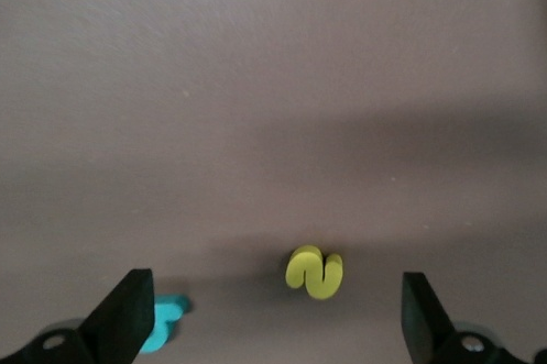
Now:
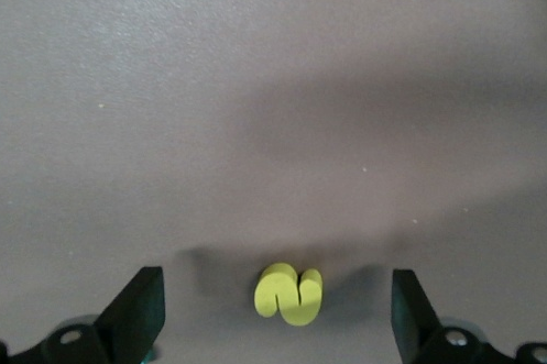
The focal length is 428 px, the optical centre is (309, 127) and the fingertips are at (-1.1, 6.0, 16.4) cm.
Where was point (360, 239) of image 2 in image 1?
[378, 234]
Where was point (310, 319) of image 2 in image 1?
[330, 294]
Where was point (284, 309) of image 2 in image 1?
[309, 283]
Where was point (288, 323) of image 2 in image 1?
[311, 296]
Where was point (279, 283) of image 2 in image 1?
[309, 261]
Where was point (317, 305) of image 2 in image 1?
[337, 283]
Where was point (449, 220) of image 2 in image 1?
[455, 230]
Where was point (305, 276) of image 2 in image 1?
[330, 258]
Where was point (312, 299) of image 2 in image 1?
[333, 278]
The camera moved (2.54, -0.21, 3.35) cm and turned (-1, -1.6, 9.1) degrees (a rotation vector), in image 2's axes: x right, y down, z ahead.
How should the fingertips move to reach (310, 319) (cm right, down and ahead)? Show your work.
In image 1: (330, 294)
Lens distortion: small
Corrected for the turn = (330, 294) rotated by (1, 1.6, -9.1) degrees = (367, 280)
Shift in x = 367 - 310 = 57 px
Pixels from centre = 367 - 309 = 58 px
Depth = (focal length * move right - pixels from centre * move ahead) / shift = (428 * 2.54 - 58 * 3.35) / 57 = (1087.12 - 194.3) / 57 = 892.82 / 57 = 15.7 cm
Right of the camera = (x - centre x) * depth / focal length = (310 - 309) * 15.7 / 428 = 0.0 cm
Down from the camera = (y - centre y) * depth / focal length = (319 - 127) * 15.7 / 428 = 7.0 cm
Offset = (right, down, depth) - fingertips = (0.0, 7.0, 15.7) - (-1.1, 6.0, 16.4) = (1.1, 1.0, -0.7) cm
Between the fingers? maybe
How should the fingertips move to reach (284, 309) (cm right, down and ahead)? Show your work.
In image 1: (309, 283)
Lens distortion: small
Corrected for the turn = (309, 283) rotated by (1, 1.6, -9.1) degrees = (345, 272)
Shift in x = 345 - 284 = 61 px
Pixels from centre = 345 - 309 = 36 px
Depth = (focal length * move right - pixels from centre * move ahead) / shift = (428 * 2.54 - 36 * 3.35) / 61 = (1087.12 - 120.6) / 61 = 966.52 / 61 = 15.8 cm
Right of the camera = (x - centre x) * depth / focal length = (284 - 309) * 15.8 / 428 = -0.9 cm
Down from the camera = (y - centre y) * depth / focal length = (309 - 127) * 15.8 / 428 = 6.7 cm
Offset = (right, down, depth) - fingertips = (-0.9, 6.7, 15.8) - (-1.1, 6.0, 16.4) = (0.2, 0.7, -0.6) cm
Between the fingers? yes
